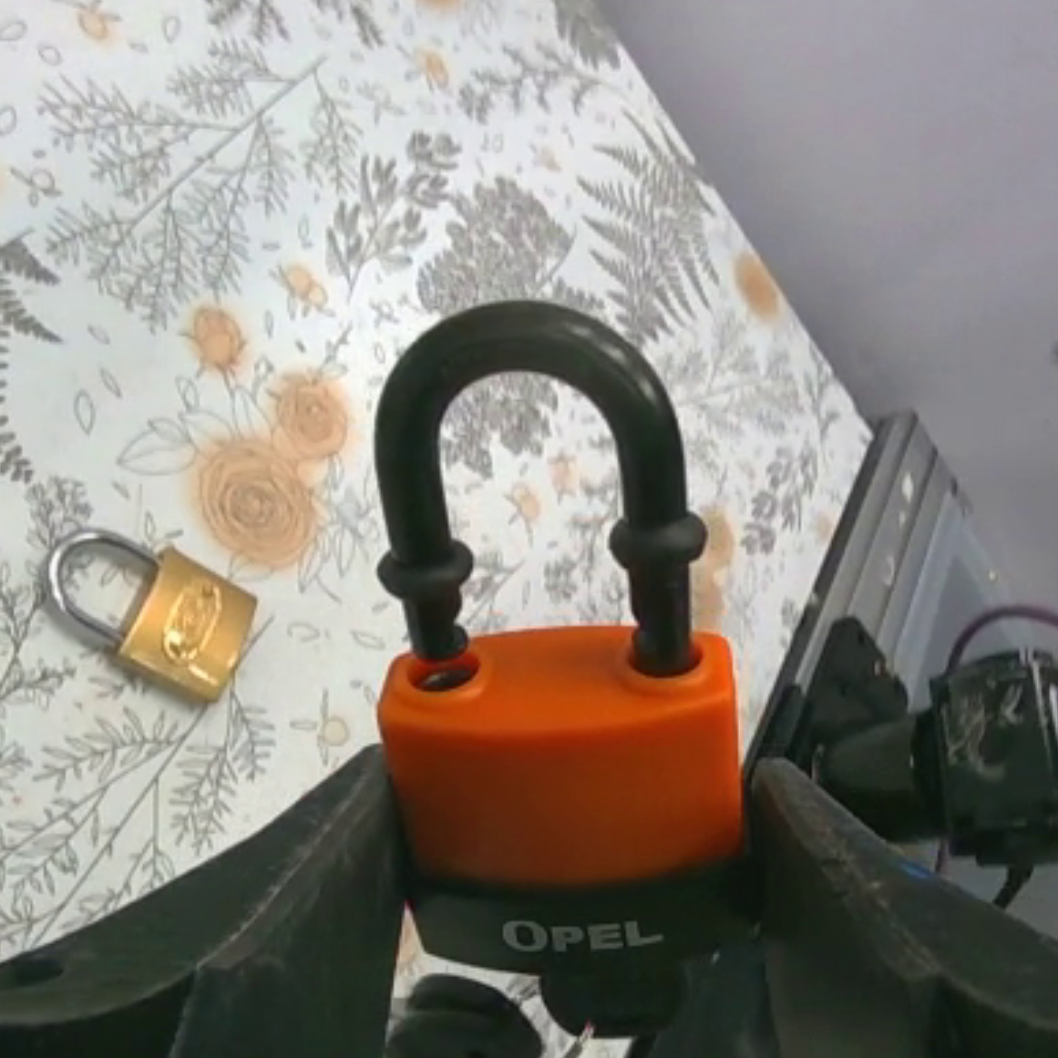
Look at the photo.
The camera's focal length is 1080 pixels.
Q1. Which side edge of the image is the black shackle not nearer to than the brass padlock @ x=184, y=638, left or right?
A1. left

Q2. Which half of the photo, right or left, would you crop off to get rid of the brass padlock @ x=184, y=638?
A2. left

Q3. A list sorted from nearest to farthest from the camera puts the brass padlock @ x=184, y=638 before the black shackle. Is that order correct or wrong?
A3. wrong

Q4. Would the brass padlock @ x=184, y=638 need a longer hook than the black shackle to pull it in to the camera?
A4. yes

